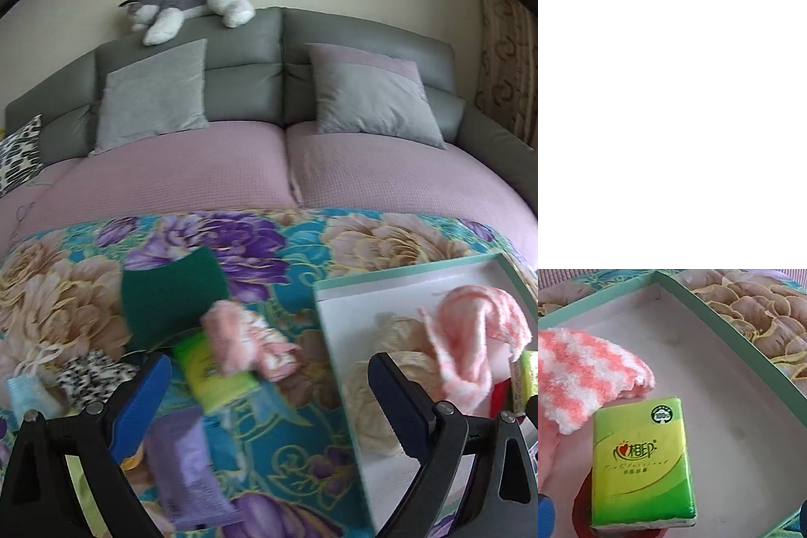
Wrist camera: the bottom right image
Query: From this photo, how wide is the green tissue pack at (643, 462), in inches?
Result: 1.8 in
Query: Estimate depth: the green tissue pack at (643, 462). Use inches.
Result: 5.2 in
